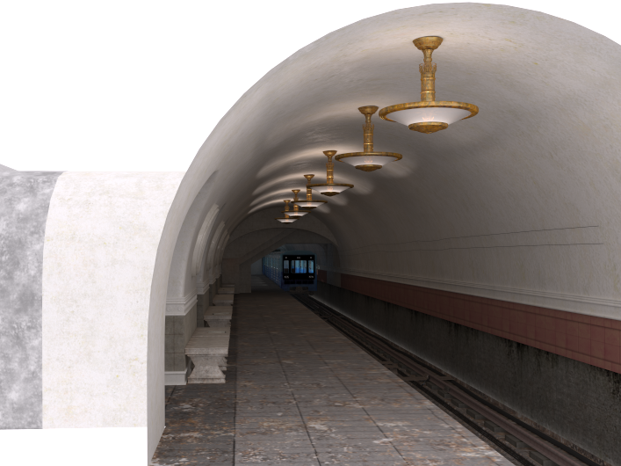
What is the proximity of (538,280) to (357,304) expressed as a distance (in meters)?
19.8

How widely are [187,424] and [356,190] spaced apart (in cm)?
1465

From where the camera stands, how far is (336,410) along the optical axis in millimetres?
9067

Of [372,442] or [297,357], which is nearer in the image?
[372,442]

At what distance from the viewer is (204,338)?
12.2 metres

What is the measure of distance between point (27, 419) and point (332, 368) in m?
5.47

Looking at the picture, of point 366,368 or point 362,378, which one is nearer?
point 362,378

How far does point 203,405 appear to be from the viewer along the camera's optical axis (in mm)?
9324

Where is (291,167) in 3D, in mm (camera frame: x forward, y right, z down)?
(18648, -464, -1561)

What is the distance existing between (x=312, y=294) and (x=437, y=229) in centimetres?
2956

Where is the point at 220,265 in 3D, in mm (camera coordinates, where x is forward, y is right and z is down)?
(34799, -4020, 1478)

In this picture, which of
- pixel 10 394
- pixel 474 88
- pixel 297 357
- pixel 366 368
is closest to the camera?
pixel 10 394

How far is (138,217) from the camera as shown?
8434 millimetres

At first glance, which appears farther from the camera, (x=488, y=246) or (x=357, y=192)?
(x=357, y=192)

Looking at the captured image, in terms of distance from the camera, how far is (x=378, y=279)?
2674cm

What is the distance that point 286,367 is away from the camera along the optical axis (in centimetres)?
1258

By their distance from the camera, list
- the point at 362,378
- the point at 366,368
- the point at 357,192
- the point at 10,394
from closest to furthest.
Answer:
the point at 10,394, the point at 362,378, the point at 366,368, the point at 357,192

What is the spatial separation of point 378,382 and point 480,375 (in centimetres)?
560

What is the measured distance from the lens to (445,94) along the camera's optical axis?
1036cm

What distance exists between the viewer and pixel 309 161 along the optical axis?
1813cm

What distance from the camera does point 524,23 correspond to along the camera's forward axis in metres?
7.31

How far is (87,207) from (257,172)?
7577mm

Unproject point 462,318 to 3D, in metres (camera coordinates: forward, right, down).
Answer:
(16.87, 3.27, 1.85)
